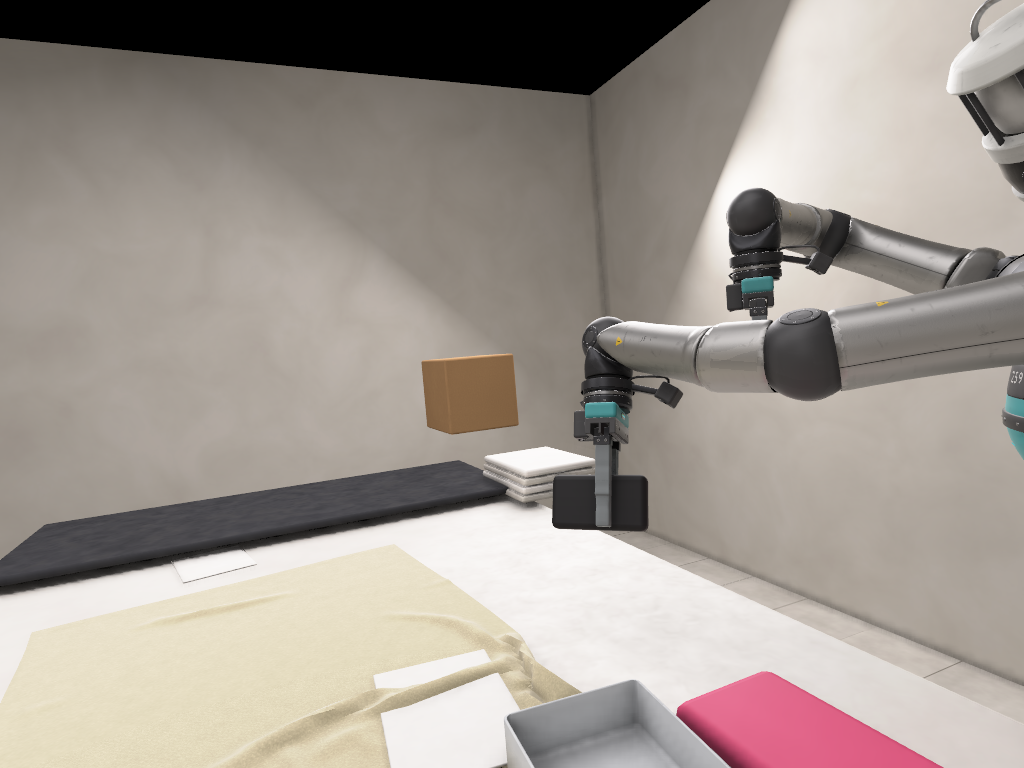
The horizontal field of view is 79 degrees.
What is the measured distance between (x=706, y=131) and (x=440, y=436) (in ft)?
6.591

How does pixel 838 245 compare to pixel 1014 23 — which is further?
pixel 838 245

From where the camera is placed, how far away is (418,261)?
10.876 ft

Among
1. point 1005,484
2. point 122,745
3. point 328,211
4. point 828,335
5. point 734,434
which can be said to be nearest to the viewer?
point 828,335

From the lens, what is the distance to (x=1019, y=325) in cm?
51.1

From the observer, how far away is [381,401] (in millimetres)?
3253

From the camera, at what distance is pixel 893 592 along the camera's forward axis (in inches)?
87.70

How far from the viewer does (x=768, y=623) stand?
0.805 m

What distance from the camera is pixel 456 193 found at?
3391 mm

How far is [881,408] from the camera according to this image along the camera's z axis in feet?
7.217

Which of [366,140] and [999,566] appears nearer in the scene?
[999,566]

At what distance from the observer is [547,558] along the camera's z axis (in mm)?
1116

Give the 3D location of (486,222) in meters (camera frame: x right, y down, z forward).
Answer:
(-0.143, -0.903, 3.464)

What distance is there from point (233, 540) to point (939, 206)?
7.306ft

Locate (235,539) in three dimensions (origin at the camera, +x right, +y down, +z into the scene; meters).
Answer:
(-0.588, 0.330, 1.317)

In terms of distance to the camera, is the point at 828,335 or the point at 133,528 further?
the point at 133,528

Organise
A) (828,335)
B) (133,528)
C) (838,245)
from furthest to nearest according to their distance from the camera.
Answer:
(133,528), (838,245), (828,335)

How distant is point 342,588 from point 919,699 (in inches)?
32.19

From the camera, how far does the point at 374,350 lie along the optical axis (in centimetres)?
323.3

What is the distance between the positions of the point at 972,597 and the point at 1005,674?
0.757 ft

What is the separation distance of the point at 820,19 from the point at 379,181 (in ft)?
6.799

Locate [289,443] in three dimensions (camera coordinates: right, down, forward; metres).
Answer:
(-1.104, 0.295, 3.076)

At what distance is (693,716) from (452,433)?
5.232 feet
